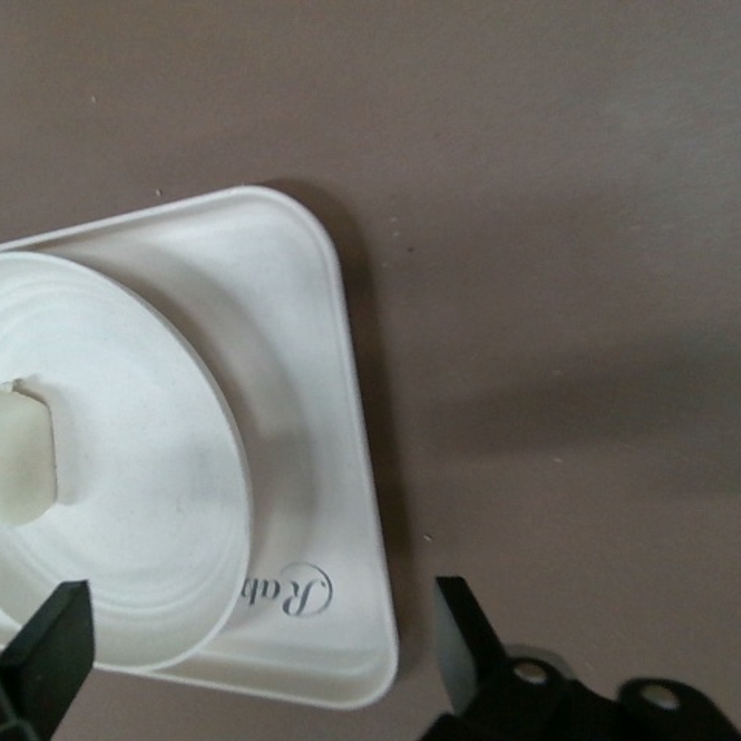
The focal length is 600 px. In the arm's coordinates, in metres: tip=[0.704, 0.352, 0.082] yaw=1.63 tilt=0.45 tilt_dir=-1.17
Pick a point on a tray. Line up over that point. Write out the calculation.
Tray: pixel (235, 263)
Where the gripper would land: (361, 473)
Error right in the picture ≈ -0.052 m
Error up in the picture ≈ 0.080 m
Picture right, in the arm's axes = (cos(yaw), sin(yaw)) = (cos(1.63), sin(1.63)) = (-0.059, 0.998)
Picture up, in the arm's axes = (-sin(yaw), cos(yaw)) = (-0.998, -0.059)
Move = error right * picture right + error up * picture up = -0.052 * (-0.059, 0.998) + 0.080 * (-0.998, -0.059) = (-0.077, -0.057) m
Target = tip + move = (0.704, 0.352) + (-0.077, -0.057) = (0.627, 0.295) m
Length of the move = sqrt((-0.077)^2 + (-0.057)^2) = 0.096 m
Already lined up (within 0.02 m)? 0.096 >= 0.02, so no
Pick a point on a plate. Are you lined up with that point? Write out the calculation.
Plate: pixel (147, 521)
Where the gripper would land: (361, 473)
Error right in the picture ≈ -0.109 m
Error up in the picture ≈ -0.045 m
Picture right, in the arm's axes = (cos(yaw), sin(yaw)) = (cos(1.63), sin(1.63)) = (-0.059, 0.998)
Picture up, in the arm's axes = (-sin(yaw), cos(yaw)) = (-0.998, -0.059)
Move = error right * picture right + error up * picture up = -0.109 * (-0.059, 0.998) + (-0.045) * (-0.998, -0.059) = (0.051, -0.106) m
Target = tip + move = (0.704, 0.352) + (0.051, -0.106) = (0.755, 0.246) m
Length of the move = sqrt(0.051^2 + (-0.106)^2) = 0.118 m
Lined up (within 0.02 m)? 0.118 >= 0.02, so no
